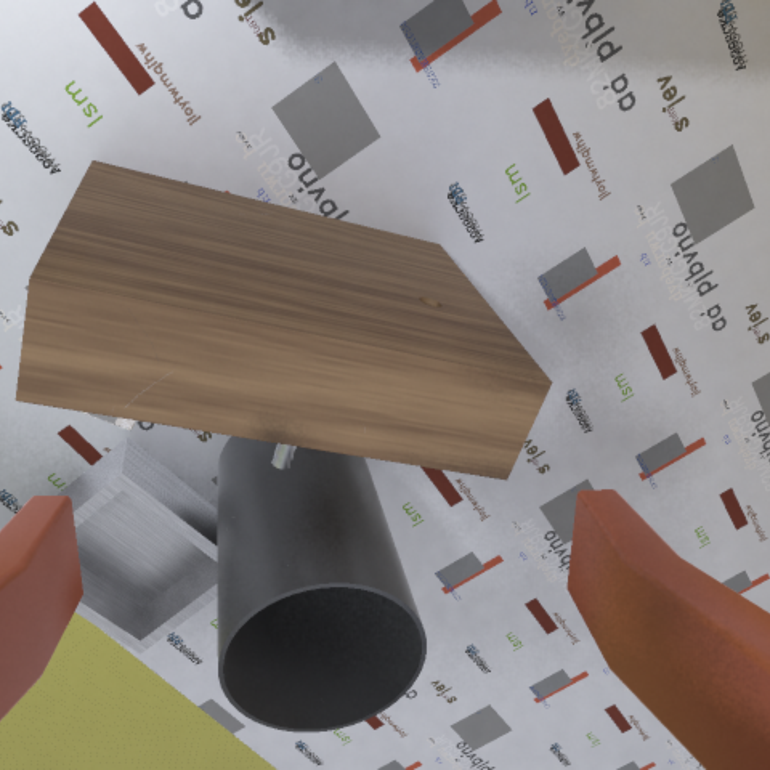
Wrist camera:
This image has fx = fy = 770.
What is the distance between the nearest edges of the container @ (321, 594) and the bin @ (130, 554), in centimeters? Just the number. 0.6
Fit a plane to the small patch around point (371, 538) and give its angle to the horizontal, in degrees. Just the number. 89
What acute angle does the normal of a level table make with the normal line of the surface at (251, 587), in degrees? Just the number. 89
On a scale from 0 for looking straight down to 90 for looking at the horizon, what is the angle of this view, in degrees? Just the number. 32
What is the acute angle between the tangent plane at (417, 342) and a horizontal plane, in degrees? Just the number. 90
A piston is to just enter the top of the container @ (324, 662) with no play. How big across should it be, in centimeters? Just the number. 9.0
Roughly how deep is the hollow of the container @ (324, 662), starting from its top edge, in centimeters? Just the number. 14.6
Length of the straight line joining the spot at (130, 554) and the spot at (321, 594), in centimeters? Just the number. 12.5
